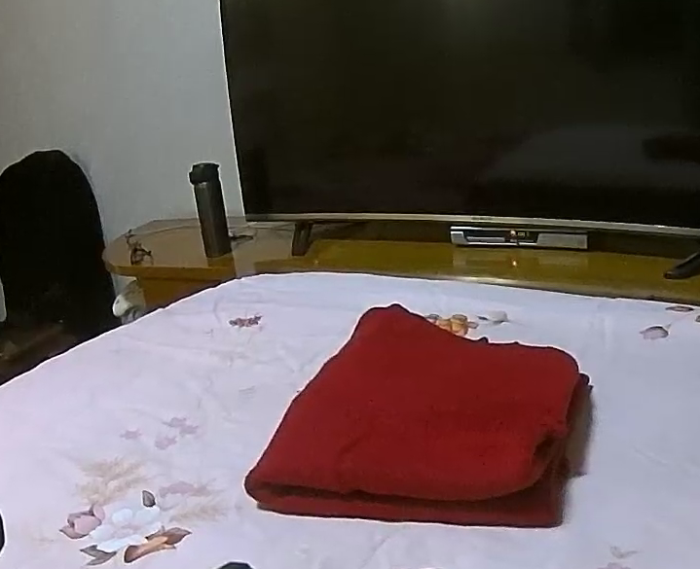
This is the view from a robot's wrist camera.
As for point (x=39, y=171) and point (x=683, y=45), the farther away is point (x=39, y=171).
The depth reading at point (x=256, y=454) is 54.2 centimeters.
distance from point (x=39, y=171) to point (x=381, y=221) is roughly 134.0 centimeters
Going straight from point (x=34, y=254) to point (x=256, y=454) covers 190.8 centimeters.
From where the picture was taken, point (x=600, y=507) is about 42.3 centimeters away.
